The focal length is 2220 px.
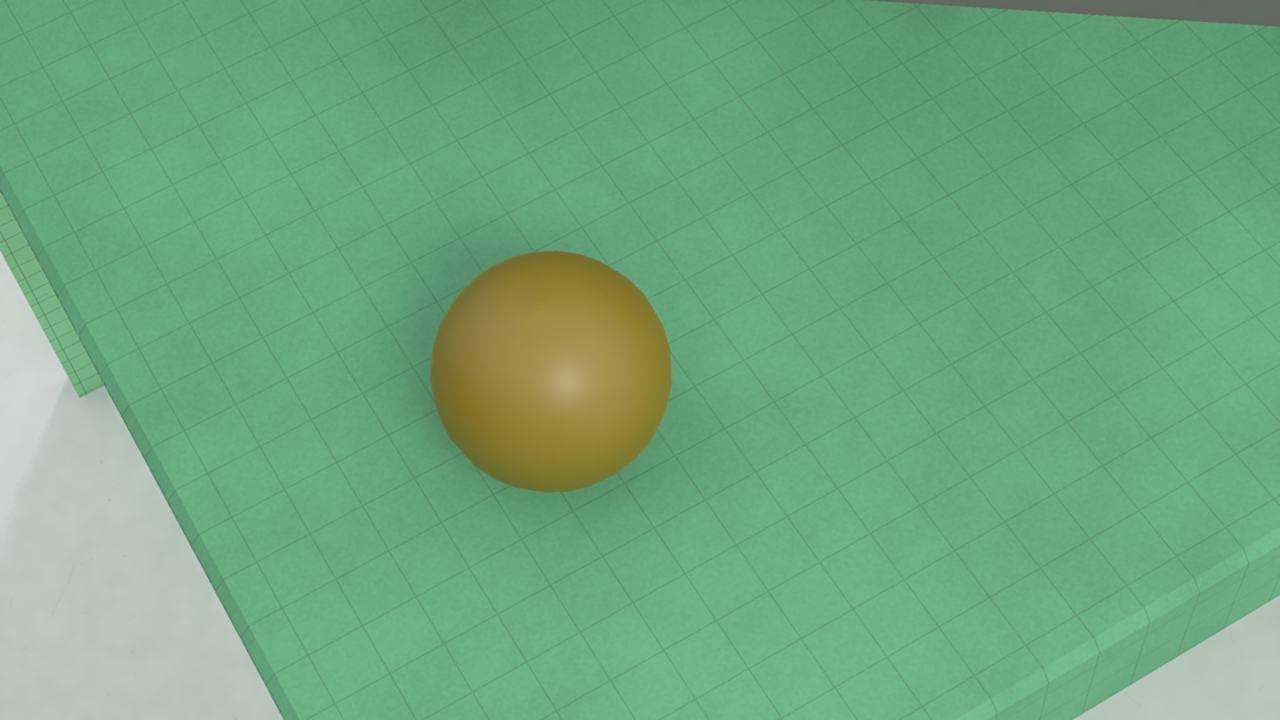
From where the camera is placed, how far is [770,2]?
16.95 inches

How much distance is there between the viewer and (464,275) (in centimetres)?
40.1

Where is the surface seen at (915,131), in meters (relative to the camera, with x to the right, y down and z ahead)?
(0.051, -0.042, 0.412)

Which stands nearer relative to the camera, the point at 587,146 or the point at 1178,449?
the point at 1178,449

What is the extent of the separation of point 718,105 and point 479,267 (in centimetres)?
5.6

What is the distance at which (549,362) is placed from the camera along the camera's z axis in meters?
0.346

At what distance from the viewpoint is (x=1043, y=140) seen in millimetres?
410

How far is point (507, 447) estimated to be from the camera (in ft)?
1.153

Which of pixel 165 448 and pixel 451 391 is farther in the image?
pixel 165 448

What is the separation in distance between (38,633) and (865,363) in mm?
1060

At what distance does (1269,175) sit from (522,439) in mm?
150

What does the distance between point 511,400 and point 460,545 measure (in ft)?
0.121

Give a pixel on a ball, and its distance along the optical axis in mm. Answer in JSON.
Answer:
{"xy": [551, 371], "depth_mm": 346}

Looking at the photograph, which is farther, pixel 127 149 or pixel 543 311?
pixel 127 149

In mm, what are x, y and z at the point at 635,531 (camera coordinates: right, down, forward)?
(-1, 29, 372)

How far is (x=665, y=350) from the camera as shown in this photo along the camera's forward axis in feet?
1.185

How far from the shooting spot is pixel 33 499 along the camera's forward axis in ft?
4.599

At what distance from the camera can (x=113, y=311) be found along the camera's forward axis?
40.2 cm
